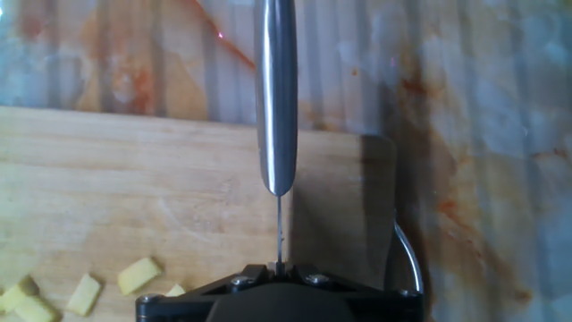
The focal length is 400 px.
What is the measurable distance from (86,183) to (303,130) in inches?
6.26

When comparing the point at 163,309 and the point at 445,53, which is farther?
the point at 445,53

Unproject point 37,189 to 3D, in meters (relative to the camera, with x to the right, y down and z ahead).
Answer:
(-0.178, 0.022, 0.286)

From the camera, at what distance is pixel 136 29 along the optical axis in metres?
0.313

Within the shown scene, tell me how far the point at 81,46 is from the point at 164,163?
115 mm

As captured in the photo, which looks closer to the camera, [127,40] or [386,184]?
[386,184]

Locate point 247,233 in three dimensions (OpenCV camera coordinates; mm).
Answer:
(-29, 54, 286)

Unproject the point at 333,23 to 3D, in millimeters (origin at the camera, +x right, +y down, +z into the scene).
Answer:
(35, -104, 314)

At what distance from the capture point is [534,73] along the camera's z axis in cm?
31.3

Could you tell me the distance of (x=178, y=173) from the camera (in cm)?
28.8

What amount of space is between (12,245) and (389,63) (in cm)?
30.4

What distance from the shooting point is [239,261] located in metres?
0.284

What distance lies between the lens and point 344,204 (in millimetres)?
288

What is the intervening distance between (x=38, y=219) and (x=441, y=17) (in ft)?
1.093

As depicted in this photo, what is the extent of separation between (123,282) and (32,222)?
0.077m

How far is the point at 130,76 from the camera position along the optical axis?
1.017ft

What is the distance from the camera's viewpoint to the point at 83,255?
28.3 centimetres

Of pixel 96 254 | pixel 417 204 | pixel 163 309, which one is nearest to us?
pixel 163 309

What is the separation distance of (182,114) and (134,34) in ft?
0.237

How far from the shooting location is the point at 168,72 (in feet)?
1.019

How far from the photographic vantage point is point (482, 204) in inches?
12.08

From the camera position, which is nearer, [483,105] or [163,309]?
[163,309]

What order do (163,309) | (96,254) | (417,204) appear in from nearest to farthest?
(163,309), (96,254), (417,204)
